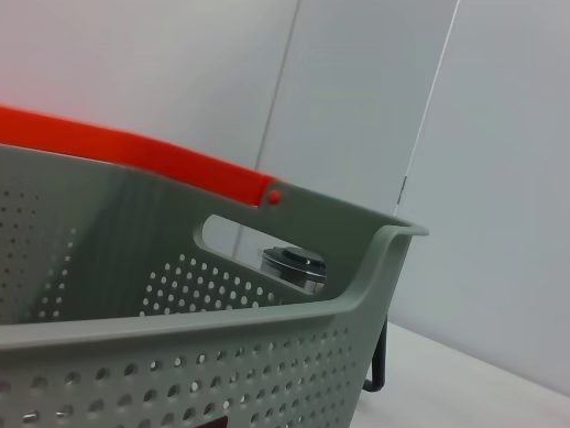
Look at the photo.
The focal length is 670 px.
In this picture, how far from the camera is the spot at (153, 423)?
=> 22.1 centimeters
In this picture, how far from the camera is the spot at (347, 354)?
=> 32.7 centimeters
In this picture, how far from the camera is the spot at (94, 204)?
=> 48.0 centimeters
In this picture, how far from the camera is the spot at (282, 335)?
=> 26.7 centimeters
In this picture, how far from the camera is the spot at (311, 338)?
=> 29.1 centimeters
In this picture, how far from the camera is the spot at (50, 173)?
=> 45.2 centimeters
